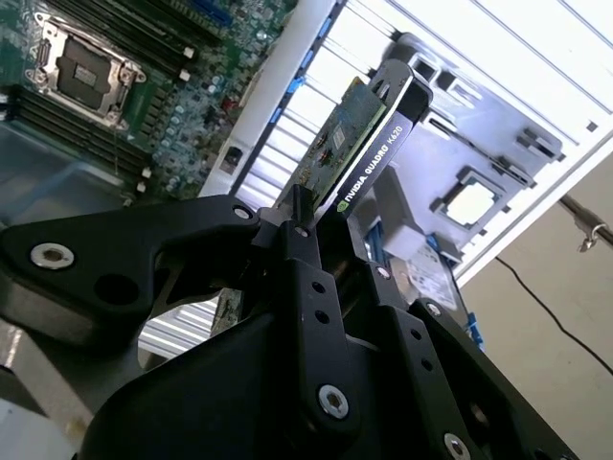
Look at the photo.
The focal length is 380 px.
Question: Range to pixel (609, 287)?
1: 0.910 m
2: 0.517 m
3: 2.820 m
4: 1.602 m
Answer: 4

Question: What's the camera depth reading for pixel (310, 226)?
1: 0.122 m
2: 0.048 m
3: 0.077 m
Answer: 1

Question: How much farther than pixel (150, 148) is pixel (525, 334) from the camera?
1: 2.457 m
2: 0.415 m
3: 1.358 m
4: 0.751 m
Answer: 3

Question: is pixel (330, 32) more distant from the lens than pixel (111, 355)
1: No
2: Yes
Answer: 2

